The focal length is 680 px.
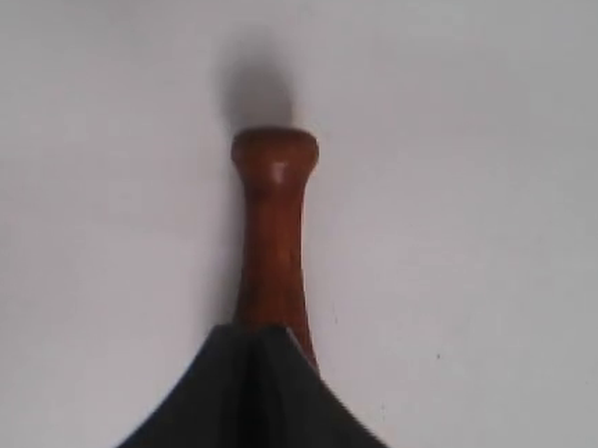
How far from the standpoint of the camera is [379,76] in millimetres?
215

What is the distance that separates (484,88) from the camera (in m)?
0.22

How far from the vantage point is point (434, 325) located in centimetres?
22.1

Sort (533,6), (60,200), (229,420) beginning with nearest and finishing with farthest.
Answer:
(229,420) < (60,200) < (533,6)

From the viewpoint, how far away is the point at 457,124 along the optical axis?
0.22 meters

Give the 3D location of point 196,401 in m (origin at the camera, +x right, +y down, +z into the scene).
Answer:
(-0.013, 0.023, 0.087)

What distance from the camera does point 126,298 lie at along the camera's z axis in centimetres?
19.9

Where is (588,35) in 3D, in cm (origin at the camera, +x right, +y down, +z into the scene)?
(9.2, -6.1, 23.0)

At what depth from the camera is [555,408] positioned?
0.23 meters

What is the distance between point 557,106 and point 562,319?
0.07m

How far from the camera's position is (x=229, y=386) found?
92 mm

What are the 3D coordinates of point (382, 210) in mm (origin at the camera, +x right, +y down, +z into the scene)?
(26, -4, 216)

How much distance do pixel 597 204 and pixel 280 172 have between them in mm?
113

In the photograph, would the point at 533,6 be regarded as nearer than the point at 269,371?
No

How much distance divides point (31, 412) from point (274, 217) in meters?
0.09

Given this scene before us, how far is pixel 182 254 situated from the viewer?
0.20 meters

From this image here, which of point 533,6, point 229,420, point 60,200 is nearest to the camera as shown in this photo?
point 229,420

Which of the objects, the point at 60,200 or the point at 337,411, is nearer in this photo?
the point at 337,411

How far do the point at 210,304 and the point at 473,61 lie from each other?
0.11 metres

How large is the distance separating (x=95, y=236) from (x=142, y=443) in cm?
12.9

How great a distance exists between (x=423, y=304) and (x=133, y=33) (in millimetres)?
121

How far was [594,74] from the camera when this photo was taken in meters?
0.23

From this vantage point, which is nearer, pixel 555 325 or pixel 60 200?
pixel 60 200
